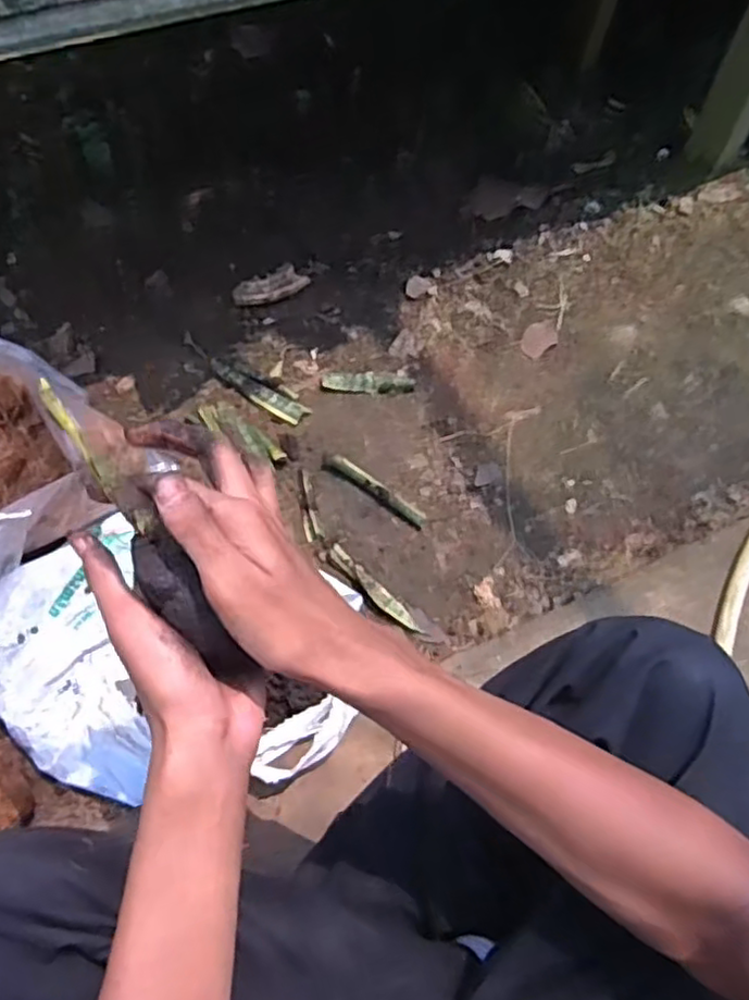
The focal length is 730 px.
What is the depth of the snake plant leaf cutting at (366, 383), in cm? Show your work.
Edge pixels: (317, 384), (415, 384)
Real span ≈ 12.9 cm
Span in the image = 415 - 317 = 98 px
Depth = focal length * real span / span in the image = 730 * 12.9 / 98 = 96.1 cm
